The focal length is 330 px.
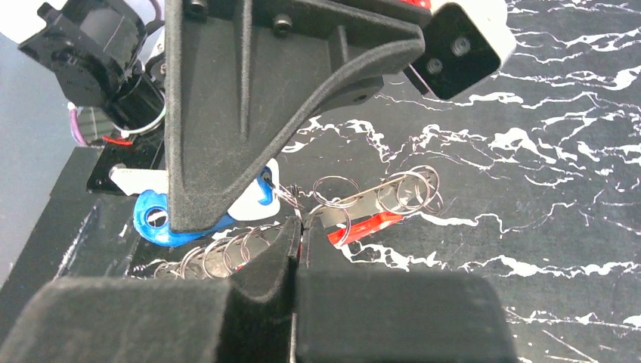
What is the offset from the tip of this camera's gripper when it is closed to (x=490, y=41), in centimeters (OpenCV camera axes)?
(8.7, -8.5, 0.3)

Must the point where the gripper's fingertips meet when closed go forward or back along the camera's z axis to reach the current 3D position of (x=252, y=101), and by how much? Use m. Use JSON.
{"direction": "back", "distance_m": 0.036}

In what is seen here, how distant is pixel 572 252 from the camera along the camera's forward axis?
0.867ft

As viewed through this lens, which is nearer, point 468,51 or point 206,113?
point 206,113

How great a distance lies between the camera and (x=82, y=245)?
1.067ft

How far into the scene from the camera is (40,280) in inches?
12.18

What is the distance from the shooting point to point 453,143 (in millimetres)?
323

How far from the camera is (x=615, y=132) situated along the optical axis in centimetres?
30.7

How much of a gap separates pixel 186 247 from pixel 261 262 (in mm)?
246

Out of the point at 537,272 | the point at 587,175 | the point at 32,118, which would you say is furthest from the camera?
the point at 32,118

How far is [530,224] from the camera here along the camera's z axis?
10.97 inches

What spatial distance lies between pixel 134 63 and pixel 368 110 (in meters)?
0.25

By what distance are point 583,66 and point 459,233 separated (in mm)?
241

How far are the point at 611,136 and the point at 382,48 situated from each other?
30.8 centimetres

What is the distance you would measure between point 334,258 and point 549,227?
26.3 cm

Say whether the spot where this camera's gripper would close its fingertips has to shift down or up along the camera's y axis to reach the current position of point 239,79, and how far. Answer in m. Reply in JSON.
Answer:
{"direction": "up", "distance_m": 0.052}

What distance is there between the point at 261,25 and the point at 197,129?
0.05m

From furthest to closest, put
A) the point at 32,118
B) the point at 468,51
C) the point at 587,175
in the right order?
the point at 32,118 > the point at 587,175 > the point at 468,51

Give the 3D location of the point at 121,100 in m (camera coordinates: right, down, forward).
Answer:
(-0.200, -0.085, 0.325)

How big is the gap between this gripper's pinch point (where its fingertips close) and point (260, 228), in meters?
0.16

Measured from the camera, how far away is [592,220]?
0.27 metres

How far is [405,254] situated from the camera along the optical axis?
28.0 cm

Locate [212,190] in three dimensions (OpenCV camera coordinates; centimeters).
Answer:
(-3.4, 0.2, 10.3)

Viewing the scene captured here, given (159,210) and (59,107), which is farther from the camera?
(59,107)

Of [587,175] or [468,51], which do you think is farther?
[587,175]

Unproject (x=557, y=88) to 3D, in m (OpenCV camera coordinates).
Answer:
(0.246, -0.100, 0.337)

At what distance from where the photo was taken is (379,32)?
13.0cm
